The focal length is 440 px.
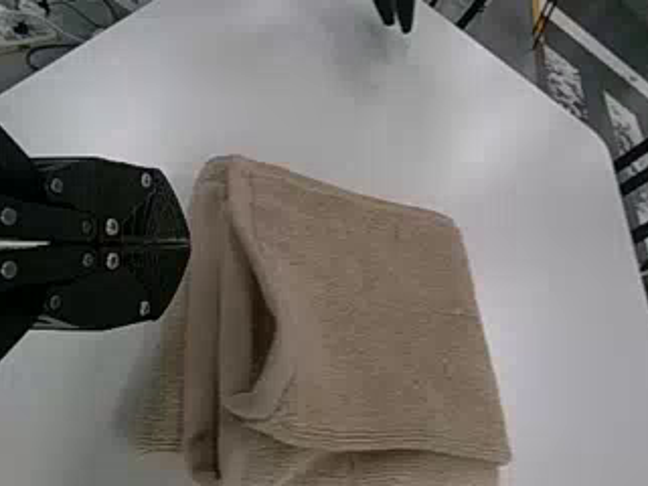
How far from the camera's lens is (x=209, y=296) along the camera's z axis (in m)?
0.240

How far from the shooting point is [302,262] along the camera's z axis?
0.874 ft

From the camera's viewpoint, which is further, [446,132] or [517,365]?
[446,132]

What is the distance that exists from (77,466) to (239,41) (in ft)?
1.130

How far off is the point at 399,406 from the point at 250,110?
0.247 m

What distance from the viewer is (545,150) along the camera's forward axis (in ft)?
1.924

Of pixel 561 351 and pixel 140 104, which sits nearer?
pixel 140 104

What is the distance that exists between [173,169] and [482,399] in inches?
9.79

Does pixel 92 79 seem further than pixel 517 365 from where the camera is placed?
No

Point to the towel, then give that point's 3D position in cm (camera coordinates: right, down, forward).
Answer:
(377,312), at (3.4, 4.4, 27.6)

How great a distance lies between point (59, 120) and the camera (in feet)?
0.883

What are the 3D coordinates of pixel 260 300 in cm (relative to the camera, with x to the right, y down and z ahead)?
(-3.4, 3.1, 23.9)

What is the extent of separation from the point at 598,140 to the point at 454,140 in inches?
15.01

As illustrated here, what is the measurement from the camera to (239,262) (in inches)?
9.55

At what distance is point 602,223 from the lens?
1.807 ft

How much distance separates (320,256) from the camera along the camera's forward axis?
0.276 m

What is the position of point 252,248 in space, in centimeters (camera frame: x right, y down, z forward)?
(-4.0, 0.3, 24.5)

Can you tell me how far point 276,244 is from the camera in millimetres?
262
